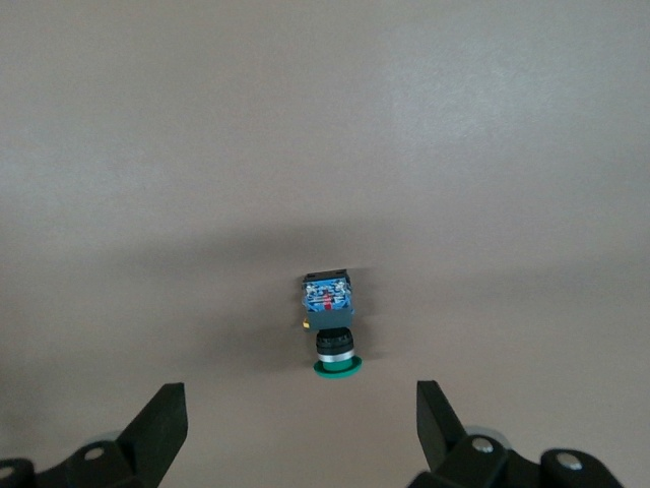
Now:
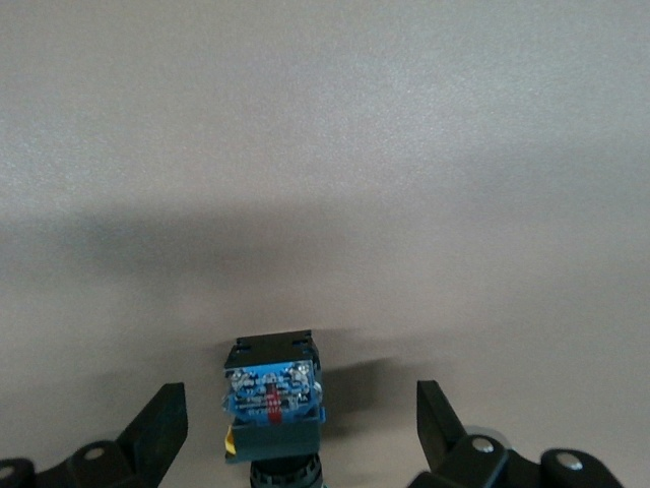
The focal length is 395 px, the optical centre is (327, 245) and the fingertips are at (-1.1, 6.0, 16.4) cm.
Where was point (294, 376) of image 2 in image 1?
[337, 286]
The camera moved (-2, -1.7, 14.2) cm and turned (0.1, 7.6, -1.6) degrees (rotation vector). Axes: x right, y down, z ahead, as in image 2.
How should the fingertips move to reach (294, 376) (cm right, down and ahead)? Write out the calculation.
Same point in image 1: (337, 286)
Lens distortion: small
Corrected for the turn = (337, 286) rotated by (-0.1, -7.6, 1.6) degrees = (283, 286)
Shift in y = 286 - 376 = -90 px
Pixels from centre = 286 - 245 = 41 px
Depth = (focal length * move down - pixels from centre * move ahead) / shift = (395 * (-1.7) - 41 * 14.2) / (-90) = (-671.5 - 582.2) / (-90) = -1253.7 / (-90) = 13.9 cm
Right of the camera = (x - centre x) * depth / focal length = (294 - 327) * 13.9 / 395 = -1.2 cm
Down from the camera = (y - centre y) * depth / focal length = (376 - 245) * 13.9 / 395 = 4.6 cm
Offset = (right, down, depth) - fingertips = (-1.2, 4.6, 13.9) - (-1.1, 6.0, 16.4) = (-0.1, -1.4, -2.5) cm
Would the fingertips close on that exact spot? maybe
